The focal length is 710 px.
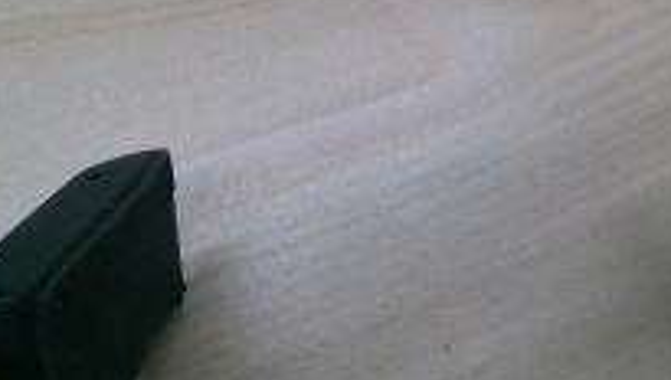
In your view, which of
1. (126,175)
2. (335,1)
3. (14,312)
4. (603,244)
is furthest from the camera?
(335,1)

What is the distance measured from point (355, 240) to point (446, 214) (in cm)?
1.5

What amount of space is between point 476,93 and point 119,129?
61 millimetres

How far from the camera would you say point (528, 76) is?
0.12 m

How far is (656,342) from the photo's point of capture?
0.10 meters

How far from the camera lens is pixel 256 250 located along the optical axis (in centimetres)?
11.3

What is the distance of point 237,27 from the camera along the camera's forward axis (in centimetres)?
13.3

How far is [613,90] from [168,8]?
0.274 feet

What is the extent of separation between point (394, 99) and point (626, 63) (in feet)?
0.14

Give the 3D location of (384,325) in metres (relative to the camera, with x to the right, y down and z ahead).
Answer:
(0.007, 0.020, 0.106)

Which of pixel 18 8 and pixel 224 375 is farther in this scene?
pixel 18 8

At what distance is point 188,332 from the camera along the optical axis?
0.352 feet

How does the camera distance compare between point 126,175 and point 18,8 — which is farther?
point 18,8

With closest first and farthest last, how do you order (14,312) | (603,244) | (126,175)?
(14,312)
(126,175)
(603,244)

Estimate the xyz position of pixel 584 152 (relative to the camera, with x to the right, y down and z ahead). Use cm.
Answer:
(4.1, -0.6, 11.5)

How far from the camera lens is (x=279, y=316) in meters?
0.11

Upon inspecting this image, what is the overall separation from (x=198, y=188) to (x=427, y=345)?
0.04 meters

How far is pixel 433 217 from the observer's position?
11.3 centimetres

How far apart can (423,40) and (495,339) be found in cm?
5.6

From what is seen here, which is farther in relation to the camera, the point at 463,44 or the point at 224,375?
the point at 463,44

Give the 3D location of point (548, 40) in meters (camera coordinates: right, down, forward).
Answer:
(0.039, -0.027, 0.127)

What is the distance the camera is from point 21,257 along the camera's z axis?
0.07 metres

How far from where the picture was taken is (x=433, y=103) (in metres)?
0.12
